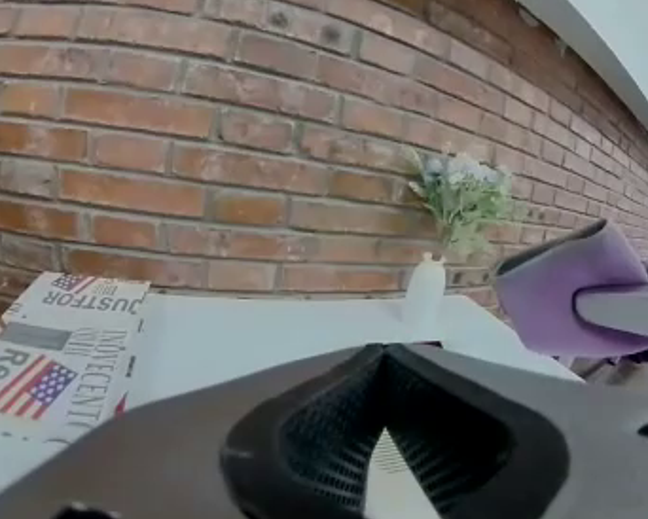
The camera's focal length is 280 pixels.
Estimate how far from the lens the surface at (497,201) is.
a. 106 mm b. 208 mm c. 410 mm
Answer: c
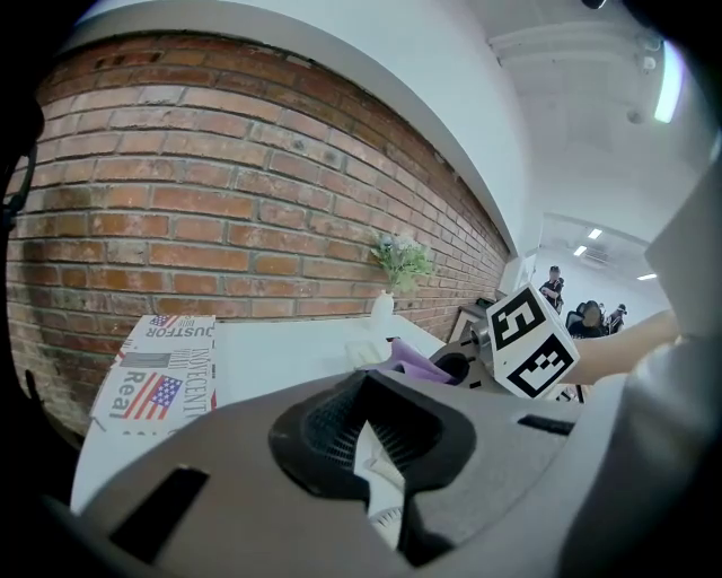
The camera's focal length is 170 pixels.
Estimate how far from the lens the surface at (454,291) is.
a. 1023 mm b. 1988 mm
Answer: a
